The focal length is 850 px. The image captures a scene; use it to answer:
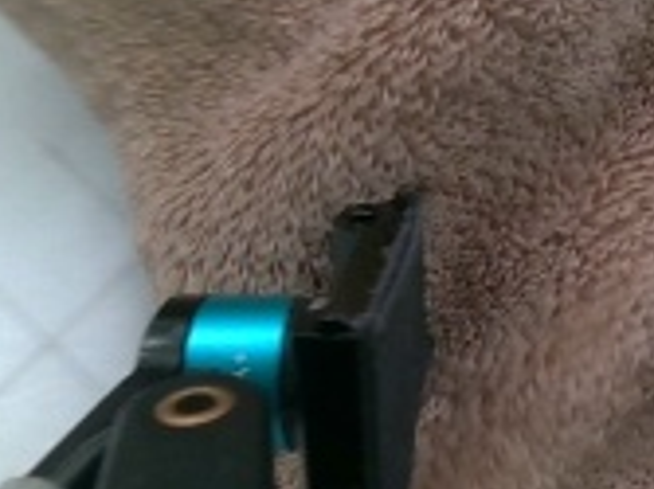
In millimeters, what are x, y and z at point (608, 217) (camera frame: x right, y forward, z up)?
(33, 95, 3)

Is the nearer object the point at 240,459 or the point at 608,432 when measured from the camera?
the point at 240,459

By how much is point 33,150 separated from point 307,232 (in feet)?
0.196

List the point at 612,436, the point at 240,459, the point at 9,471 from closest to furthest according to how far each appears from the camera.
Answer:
the point at 240,459
the point at 612,436
the point at 9,471

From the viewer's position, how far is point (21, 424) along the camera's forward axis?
12.4 centimetres

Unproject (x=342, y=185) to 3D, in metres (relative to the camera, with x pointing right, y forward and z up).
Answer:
(0.002, 0.098, 0.007)

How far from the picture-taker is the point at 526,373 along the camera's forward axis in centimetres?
9.2

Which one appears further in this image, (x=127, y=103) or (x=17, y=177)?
(x=17, y=177)

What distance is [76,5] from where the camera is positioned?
10.2 cm

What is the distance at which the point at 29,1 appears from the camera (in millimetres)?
103

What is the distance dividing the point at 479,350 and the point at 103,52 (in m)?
0.055

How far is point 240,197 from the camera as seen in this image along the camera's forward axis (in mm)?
100

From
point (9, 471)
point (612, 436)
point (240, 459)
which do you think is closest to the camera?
point (240, 459)

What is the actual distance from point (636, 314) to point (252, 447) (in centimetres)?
4.8

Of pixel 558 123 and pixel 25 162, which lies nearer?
pixel 558 123

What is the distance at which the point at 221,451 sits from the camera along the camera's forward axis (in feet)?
0.220

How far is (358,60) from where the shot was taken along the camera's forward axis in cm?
9.4

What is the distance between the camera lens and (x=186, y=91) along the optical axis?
10.4cm

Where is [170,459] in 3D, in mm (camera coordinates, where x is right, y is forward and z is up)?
(-11, 67, -16)

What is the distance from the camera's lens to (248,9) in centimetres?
10.0

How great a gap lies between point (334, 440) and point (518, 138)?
0.137ft

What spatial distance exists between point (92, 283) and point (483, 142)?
0.063 m
